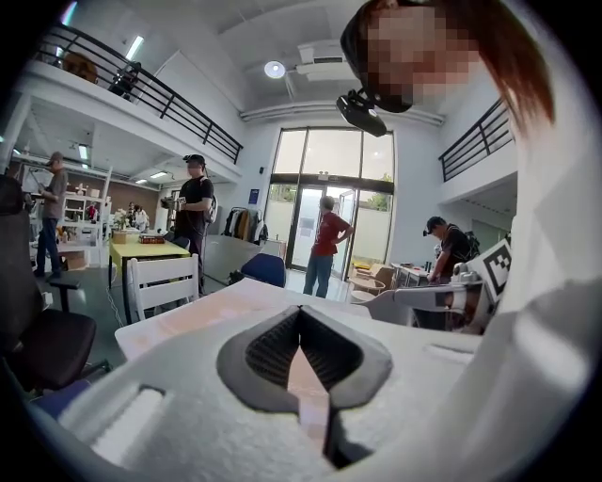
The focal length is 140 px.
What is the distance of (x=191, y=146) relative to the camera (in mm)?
2375

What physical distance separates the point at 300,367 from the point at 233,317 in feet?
0.963

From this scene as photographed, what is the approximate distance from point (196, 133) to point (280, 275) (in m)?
4.055

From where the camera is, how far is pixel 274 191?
4.234m

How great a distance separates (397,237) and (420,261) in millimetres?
886

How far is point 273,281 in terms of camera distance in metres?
1.184

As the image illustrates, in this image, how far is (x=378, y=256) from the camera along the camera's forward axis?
345.8 cm

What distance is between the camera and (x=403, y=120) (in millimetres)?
2935

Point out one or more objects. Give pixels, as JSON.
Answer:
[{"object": "glass doors", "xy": [308, 226]}]

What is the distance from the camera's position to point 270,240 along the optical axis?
367.0cm

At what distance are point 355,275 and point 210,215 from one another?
2820 mm

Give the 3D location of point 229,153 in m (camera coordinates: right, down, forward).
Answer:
(-2.269, -2.658, 3.865)

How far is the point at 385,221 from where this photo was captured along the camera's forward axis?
3434 millimetres

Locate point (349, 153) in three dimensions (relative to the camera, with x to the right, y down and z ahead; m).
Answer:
(1.404, -2.415, 3.649)

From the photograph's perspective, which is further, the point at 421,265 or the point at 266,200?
the point at 266,200

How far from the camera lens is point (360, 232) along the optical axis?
11.804ft

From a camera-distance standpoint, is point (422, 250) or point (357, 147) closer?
point (422, 250)
